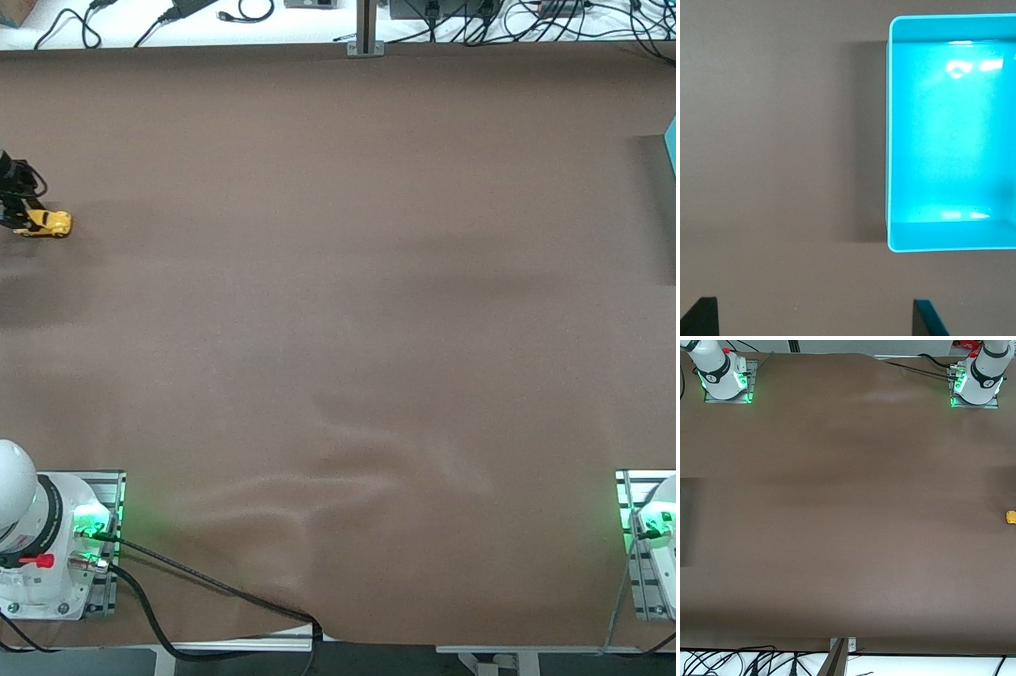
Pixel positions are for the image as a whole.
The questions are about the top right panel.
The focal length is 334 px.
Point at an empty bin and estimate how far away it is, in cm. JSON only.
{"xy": [974, 233], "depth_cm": 53.5}
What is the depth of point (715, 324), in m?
0.149
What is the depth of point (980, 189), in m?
0.572
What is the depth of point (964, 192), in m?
0.573
